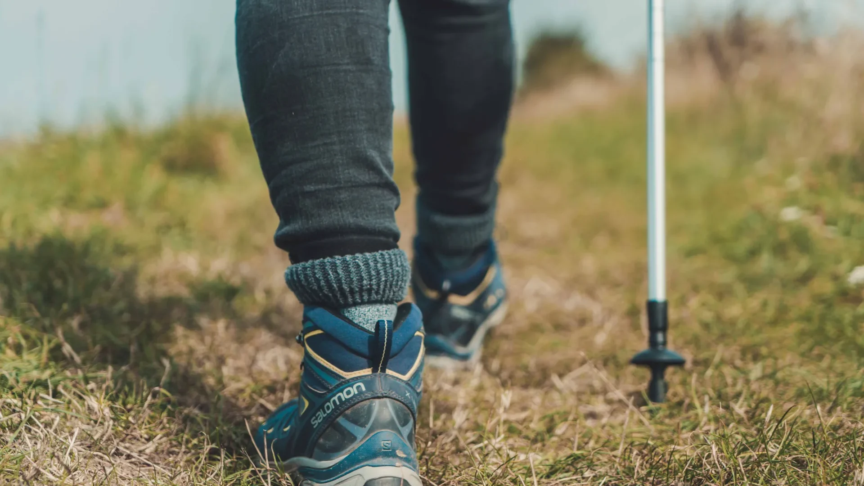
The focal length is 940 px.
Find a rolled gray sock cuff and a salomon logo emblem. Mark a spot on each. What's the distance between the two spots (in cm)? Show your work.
Rolled gray sock cuff: pixel (351, 279), depth ≈ 80.3 cm
Salomon logo emblem: pixel (336, 402), depth ≈ 80.3 cm
Difference in the image plane ≈ 10.6 cm
Depth difference = 80.3 − 80.3 = 0.0 cm
Distance = √(difference in the image plane² + depth difference²) = √(10.6² + 0.0²) = 10.6 cm
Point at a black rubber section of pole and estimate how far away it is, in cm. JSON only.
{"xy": [658, 351], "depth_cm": 99.0}
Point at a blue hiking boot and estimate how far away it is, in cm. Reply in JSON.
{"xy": [458, 304], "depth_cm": 117.5}
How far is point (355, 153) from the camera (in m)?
0.795
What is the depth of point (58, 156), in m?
1.752
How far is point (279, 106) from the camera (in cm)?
79.4
